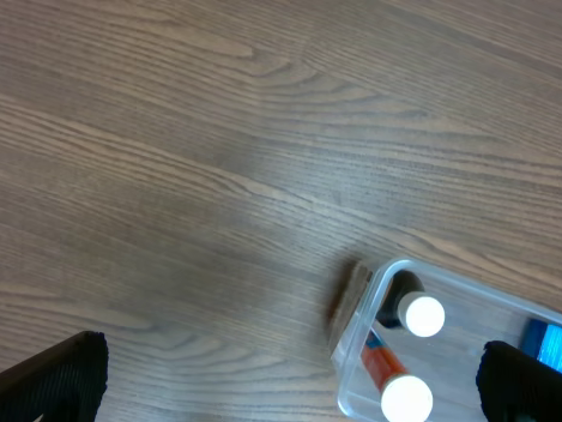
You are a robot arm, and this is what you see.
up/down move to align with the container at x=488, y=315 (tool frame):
20.1 cm down
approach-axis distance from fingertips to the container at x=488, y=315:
25.1 cm
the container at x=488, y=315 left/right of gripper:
right
